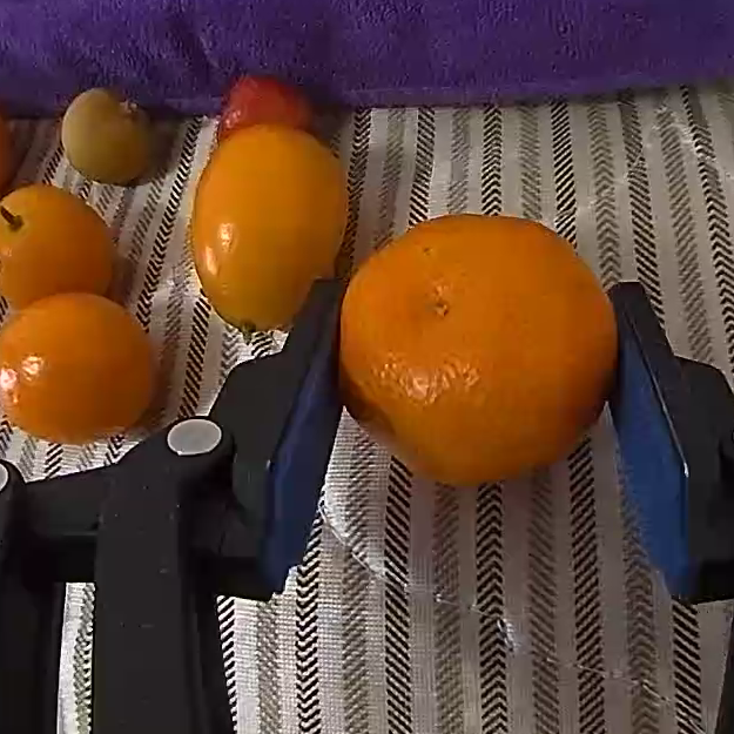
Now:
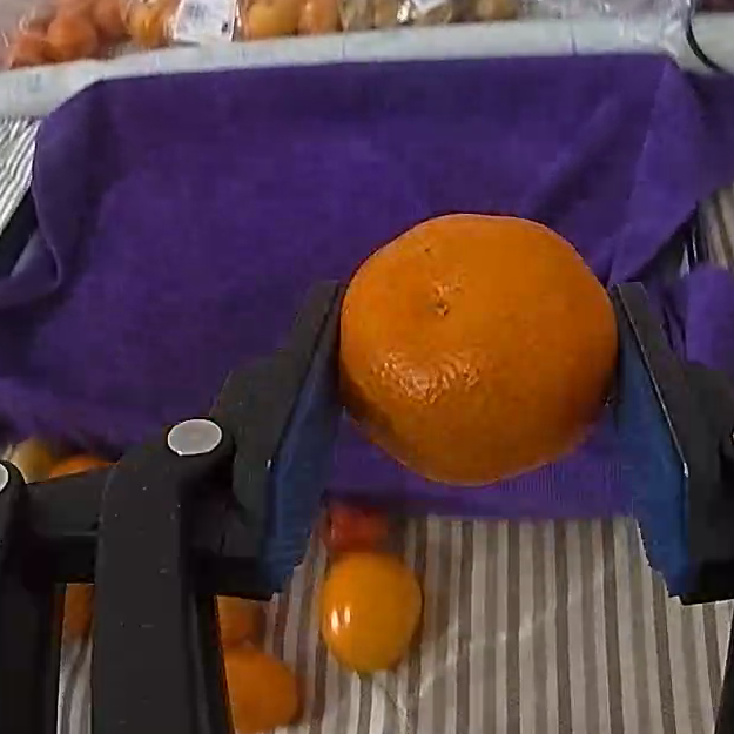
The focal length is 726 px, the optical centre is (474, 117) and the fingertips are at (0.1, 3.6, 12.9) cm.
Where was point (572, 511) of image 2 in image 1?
[581, 88]
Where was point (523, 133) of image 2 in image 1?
out of view
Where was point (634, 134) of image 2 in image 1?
out of view
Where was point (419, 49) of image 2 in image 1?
out of view
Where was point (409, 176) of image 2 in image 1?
out of view
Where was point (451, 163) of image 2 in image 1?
out of view
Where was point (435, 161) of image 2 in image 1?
out of view
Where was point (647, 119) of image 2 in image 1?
out of view
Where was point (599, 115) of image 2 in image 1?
out of view
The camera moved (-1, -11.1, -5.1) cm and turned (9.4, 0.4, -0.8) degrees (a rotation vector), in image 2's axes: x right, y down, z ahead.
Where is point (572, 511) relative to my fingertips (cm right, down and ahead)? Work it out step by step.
Match in image 1: (581, 88)
Lens distortion: too large to triangulate
Estimated depth ≈ 20.8 cm
Right of the camera ≈ 3.2 cm
Down from the camera ≈ 12.7 cm
From the fingertips = (right, down, depth) − fingertips = (3.2, 12.7, 20.8) − (0.1, 3.6, 12.9) = (3.1, 9.1, 7.9) cm
Would the fingertips close on that exact spot? no
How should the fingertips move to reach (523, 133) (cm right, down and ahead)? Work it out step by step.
Match in image 1: out of view, so can't triangulate
Estimated depth ≈ 34.8 cm
Right of the camera = (x − centre x) × depth / focal length = (523 − 474) × 34.8 / 726 = 2.3 cm
Down from the camera = (y − centre y) × depth / focal length = (133 − 117) × 34.8 / 726 = 0.8 cm
From the fingertips = (right, down, depth) − fingertips = (2.3, 0.8, 34.8) − (0.1, 3.6, 12.9) = (2.2, -2.8, 21.9) cm
Would the fingertips close on that exact spot? no
